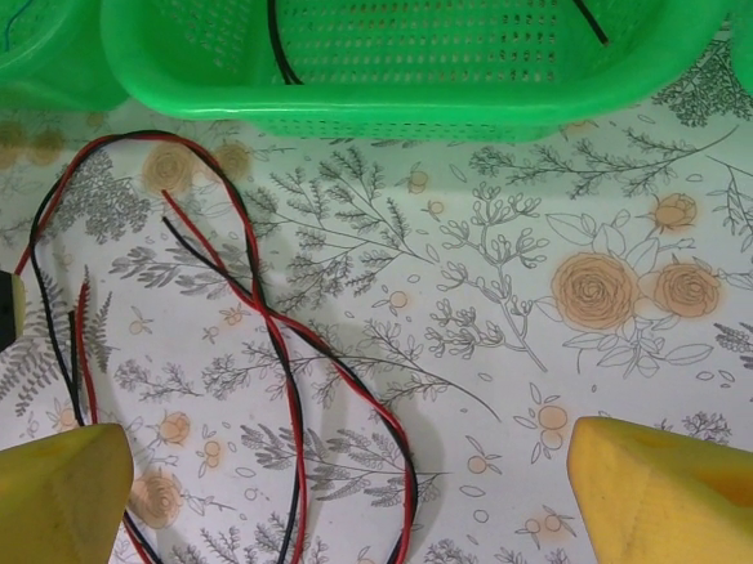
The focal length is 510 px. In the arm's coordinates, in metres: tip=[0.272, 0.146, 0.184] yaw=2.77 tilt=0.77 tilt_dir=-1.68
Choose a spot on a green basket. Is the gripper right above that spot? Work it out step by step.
Green basket: pixel (413, 41)
Going straight down, the gripper lands at: (432, 421)
Offset right in the picture ≈ 0.005 m, ignoring height (the point only appears left of the landing spot because of the viewpoint)
Offset up in the picture ≈ 0.218 m
Picture right, in the arm's axes = (cos(yaw), sin(yaw)) = (cos(2.77), sin(2.77)) = (-0.932, 0.363)
Picture up, in the arm's axes = (-sin(yaw), cos(yaw)) = (-0.363, -0.932)
Move = offset right * picture right + offset up * picture up = 0.005 * (-0.932, 0.363) + 0.218 * (-0.363, -0.932) = (-0.084, -0.201) m
New position = tip + move = (0.272, 0.146) + (-0.084, -0.201) = (0.188, -0.055) m
Length of the move = sqrt((-0.084)^2 + (-0.201)^2) = 0.218 m
Lined up (within 0.02 m)? 0.218 >= 0.02, so no
